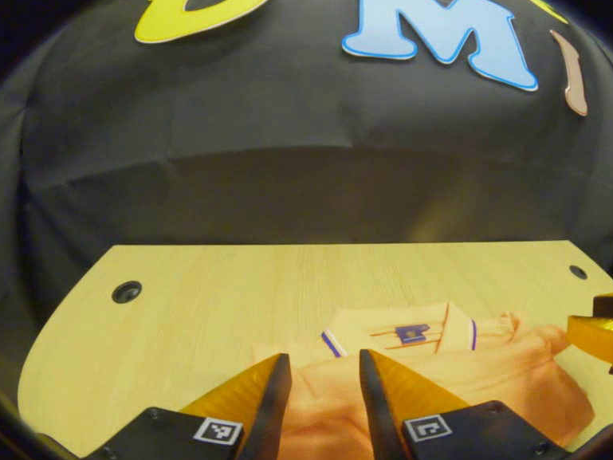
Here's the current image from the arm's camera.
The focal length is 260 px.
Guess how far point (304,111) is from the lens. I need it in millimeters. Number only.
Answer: 341
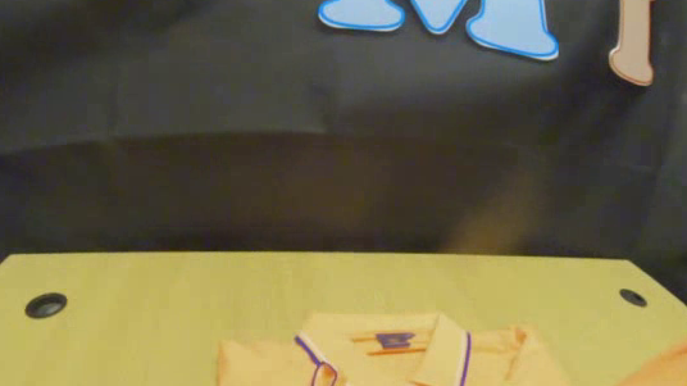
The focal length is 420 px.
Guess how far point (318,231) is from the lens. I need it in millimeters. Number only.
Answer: 587
